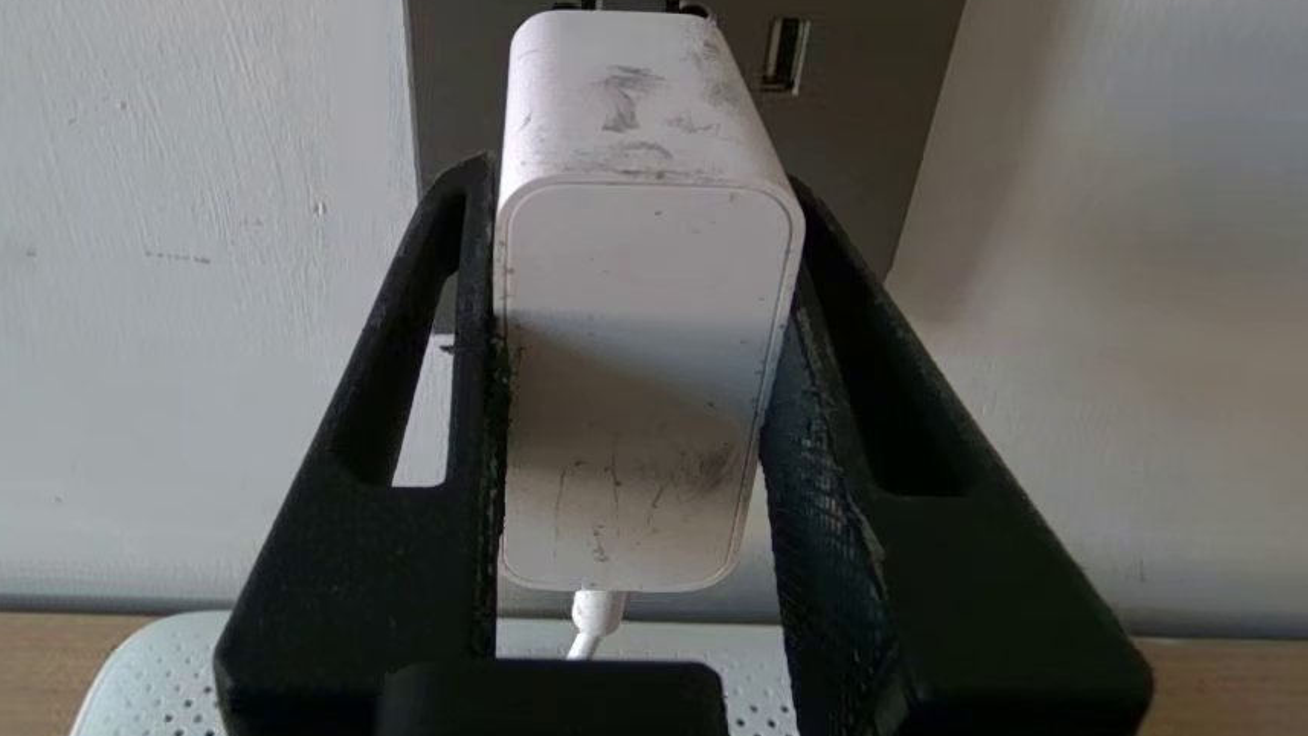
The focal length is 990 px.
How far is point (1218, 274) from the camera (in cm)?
19.6
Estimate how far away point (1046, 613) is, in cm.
6.5
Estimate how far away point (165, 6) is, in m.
0.168
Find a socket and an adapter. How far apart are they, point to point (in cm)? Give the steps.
Socket: at (869, 69), depth: about 16.1 cm
Adapter: at (644, 312), depth: about 9.5 cm
Offset in the image plane: about 5.6 cm
Depth offset = 16.1 - 9.5 = 6.6 cm
Straight-line distance = sqrt(offset in the image plane^2 + depth offset^2) = sqrt(5.6^2 + 6.6^2) = 8.7 cm
